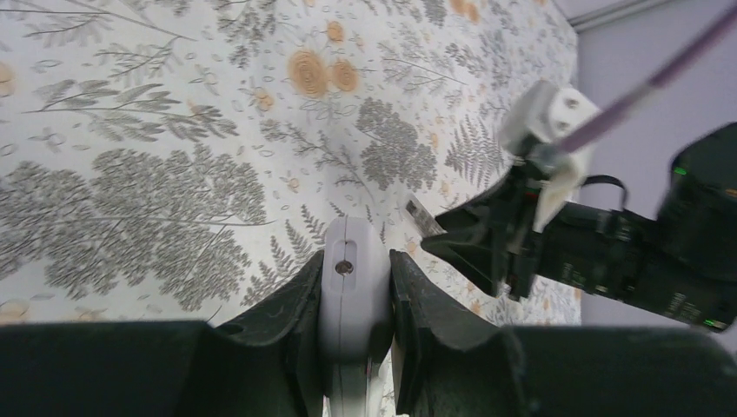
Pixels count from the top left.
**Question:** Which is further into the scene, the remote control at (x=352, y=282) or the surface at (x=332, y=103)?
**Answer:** the surface at (x=332, y=103)

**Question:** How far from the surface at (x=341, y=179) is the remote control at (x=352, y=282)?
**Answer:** about 236mm

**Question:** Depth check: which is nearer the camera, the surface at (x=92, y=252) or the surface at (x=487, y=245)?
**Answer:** the surface at (x=92, y=252)

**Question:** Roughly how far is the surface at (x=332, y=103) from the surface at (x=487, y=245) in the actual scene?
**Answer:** about 178mm

